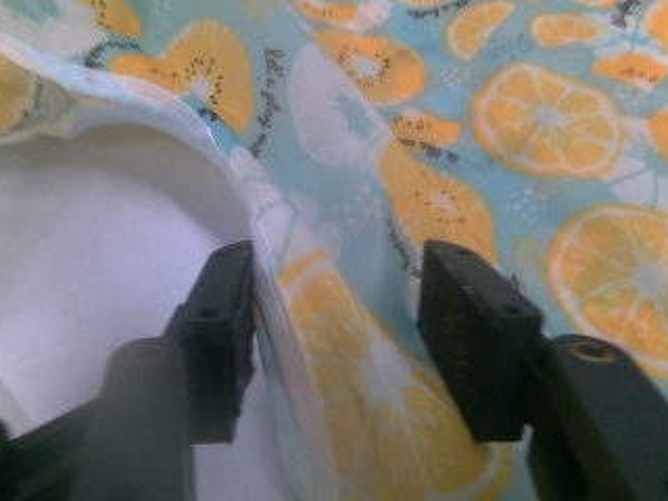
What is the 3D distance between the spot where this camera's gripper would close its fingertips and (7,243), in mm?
124

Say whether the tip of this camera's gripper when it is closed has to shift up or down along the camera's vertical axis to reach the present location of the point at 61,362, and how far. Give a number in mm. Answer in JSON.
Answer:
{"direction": "down", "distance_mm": 28}

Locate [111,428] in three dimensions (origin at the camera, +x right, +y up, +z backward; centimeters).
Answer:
(-2.7, -2.2, -5.4)

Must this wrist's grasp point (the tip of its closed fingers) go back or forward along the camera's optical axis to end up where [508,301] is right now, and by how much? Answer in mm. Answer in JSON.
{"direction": "back", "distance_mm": 35}

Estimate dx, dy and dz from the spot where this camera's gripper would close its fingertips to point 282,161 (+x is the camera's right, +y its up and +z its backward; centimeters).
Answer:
(-1.7, 3.5, -3.5)

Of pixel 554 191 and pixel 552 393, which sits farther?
pixel 554 191

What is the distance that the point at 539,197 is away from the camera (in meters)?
0.150

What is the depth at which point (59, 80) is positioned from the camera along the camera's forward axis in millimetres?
148

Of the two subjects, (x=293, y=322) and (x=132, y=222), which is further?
(x=132, y=222)

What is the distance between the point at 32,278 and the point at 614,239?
18.5 centimetres

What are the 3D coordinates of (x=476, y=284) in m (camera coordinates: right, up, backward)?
(0.025, -0.006, -0.083)

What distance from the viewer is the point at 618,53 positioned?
18.4cm

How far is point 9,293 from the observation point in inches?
5.66

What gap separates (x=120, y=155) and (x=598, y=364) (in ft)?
0.534

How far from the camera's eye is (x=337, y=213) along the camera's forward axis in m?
0.134

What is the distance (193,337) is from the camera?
0.070 meters

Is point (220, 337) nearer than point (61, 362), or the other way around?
point (220, 337)

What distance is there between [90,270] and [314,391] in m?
0.100

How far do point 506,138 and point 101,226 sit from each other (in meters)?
0.148

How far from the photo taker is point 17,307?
5.56 inches

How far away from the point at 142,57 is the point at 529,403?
0.175m

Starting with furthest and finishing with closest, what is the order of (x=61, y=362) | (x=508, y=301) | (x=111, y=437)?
(x=61, y=362) > (x=508, y=301) > (x=111, y=437)

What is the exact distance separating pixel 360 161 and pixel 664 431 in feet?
0.342

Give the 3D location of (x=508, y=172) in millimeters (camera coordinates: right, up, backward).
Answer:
(58, 26, -157)

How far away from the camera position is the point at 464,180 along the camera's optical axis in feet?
0.506

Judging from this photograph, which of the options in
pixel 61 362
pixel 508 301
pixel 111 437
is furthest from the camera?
pixel 61 362

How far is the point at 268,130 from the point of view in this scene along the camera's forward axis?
0.515ft
